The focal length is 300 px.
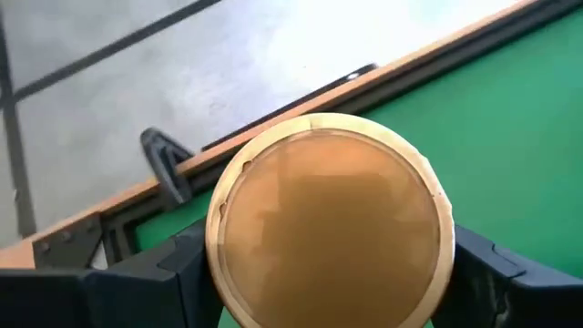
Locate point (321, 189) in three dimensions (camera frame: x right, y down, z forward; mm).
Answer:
(7, 6, 79)

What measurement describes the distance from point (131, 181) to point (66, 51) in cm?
86.6

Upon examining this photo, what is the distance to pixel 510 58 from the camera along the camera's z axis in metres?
0.255

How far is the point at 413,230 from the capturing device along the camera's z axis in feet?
0.247

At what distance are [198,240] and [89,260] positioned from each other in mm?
219

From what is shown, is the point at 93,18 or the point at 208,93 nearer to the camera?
the point at 208,93

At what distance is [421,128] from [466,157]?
1.65 inches

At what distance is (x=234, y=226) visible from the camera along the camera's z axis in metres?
0.078

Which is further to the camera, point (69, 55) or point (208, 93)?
point (69, 55)

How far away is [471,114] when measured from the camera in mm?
245

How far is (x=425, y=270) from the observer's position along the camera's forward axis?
0.073 meters

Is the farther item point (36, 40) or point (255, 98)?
point (36, 40)

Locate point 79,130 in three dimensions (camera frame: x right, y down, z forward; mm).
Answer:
(-978, -166, 1331)

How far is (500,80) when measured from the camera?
0.250 m

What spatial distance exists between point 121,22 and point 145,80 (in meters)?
0.415

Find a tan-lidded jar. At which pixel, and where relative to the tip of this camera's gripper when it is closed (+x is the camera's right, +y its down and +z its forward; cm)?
[328,229], offset (-0.1, -0.3, -3.1)

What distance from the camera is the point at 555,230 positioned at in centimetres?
21.2

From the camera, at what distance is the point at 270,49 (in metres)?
1.319
